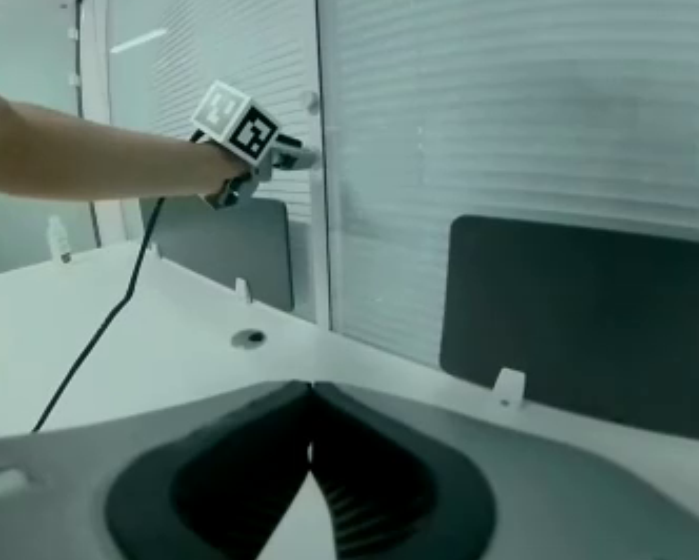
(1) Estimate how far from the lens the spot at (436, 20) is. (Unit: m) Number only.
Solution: 0.332
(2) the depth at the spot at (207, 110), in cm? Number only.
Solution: 31.3
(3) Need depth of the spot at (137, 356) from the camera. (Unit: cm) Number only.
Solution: 51.3
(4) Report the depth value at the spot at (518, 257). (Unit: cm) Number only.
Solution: 35.5
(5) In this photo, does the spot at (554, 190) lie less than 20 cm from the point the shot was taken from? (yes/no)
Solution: No.
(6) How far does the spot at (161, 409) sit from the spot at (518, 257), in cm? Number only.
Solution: 51.6
